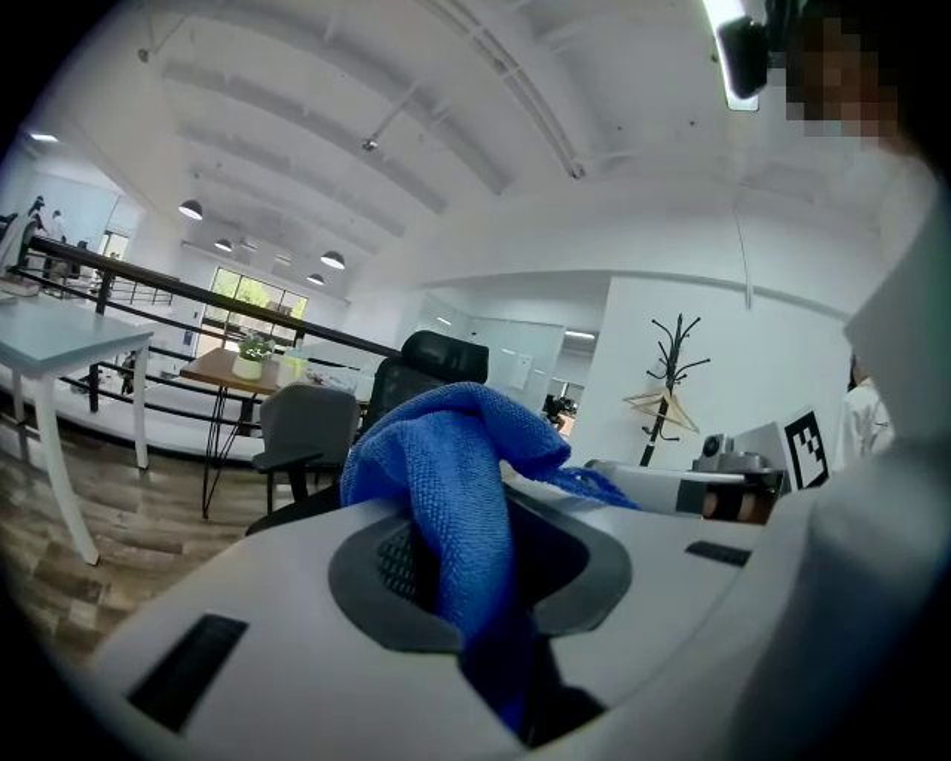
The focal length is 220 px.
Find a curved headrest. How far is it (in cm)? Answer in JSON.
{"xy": [453, 360], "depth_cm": 86.4}
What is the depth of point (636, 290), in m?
1.42
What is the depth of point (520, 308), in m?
4.41
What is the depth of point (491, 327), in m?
4.89
